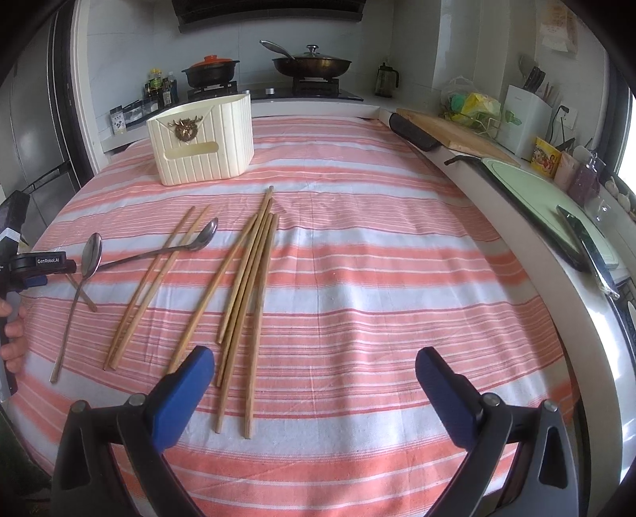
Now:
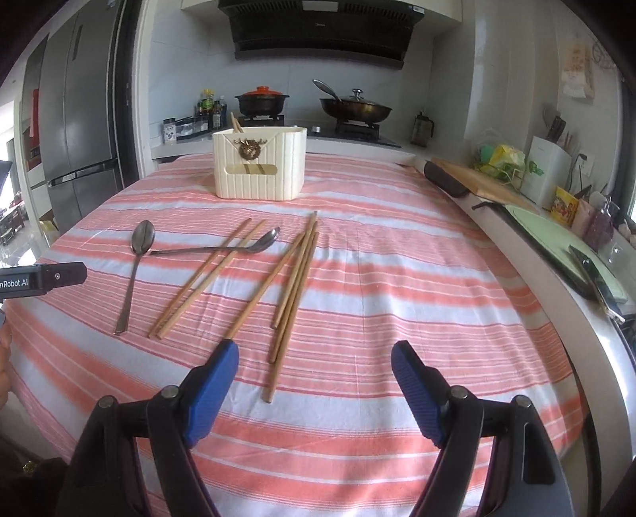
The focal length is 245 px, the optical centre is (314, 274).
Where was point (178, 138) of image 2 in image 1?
[127, 125]
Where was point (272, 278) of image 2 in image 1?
[218, 279]
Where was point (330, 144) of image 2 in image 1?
[285, 105]
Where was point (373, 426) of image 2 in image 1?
[333, 449]
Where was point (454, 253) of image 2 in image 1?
[426, 217]
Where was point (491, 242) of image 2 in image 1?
[468, 200]
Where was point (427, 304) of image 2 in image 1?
[395, 288]
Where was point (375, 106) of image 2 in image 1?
[332, 60]
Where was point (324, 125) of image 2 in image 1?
[280, 85]
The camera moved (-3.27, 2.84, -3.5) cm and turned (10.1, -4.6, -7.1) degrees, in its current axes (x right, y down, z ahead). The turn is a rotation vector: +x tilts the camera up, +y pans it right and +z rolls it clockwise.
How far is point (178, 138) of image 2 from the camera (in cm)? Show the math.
Same point in image 1: (127, 125)
Lens distortion: too large to triangulate
Estimated depth ≈ 82.1 cm
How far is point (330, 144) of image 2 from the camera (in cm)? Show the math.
Same point in image 1: (285, 105)
Lens distortion: too large to triangulate
Estimated depth ≈ 74.5 cm
